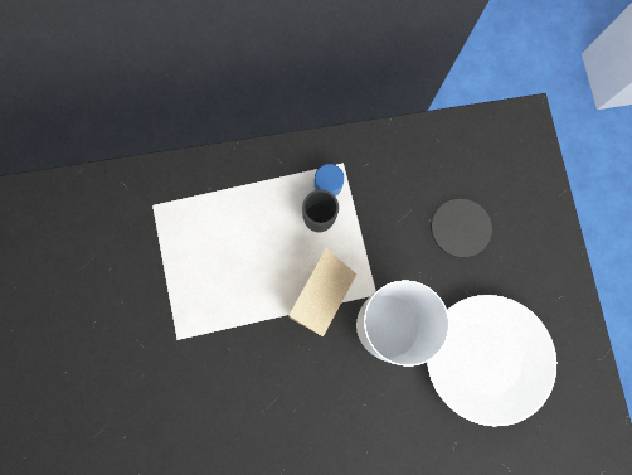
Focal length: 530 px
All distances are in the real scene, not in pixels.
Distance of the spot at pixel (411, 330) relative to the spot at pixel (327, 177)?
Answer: 25 centimeters.
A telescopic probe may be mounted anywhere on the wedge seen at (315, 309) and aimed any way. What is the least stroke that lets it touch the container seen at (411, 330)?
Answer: 3 centimeters.
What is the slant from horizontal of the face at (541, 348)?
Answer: 33 degrees.
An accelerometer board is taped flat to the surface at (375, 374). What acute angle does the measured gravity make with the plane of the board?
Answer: 90 degrees.
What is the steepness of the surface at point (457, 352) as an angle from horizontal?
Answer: 1 degree.
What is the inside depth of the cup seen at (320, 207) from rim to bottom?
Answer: 6 centimeters.
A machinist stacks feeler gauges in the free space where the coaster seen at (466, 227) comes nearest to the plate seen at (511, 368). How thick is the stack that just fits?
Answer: 6 centimeters.
